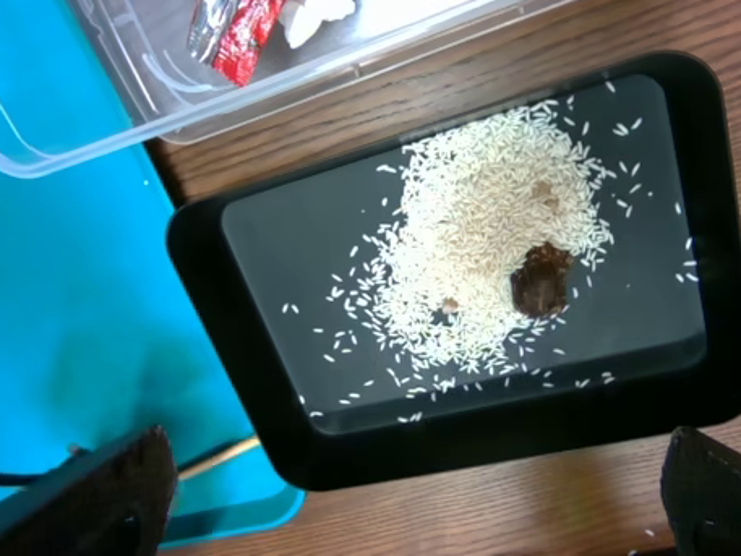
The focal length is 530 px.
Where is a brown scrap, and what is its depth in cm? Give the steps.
Pixel: (543, 278)
Edge pixels: (535, 316), (545, 243)
Apparent span = sqrt((545 - 535)^2 + (316 - 243)^2) = 74 px
Actual span: about 4.1 cm
Depth = focal length * actual span / apparent span = 530 * 4.1 / 74 = 29.4 cm
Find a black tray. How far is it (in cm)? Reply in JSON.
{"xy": [201, 256], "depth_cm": 30.0}
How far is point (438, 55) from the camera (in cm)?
26.5
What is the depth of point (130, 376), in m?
0.359
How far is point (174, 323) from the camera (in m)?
0.339
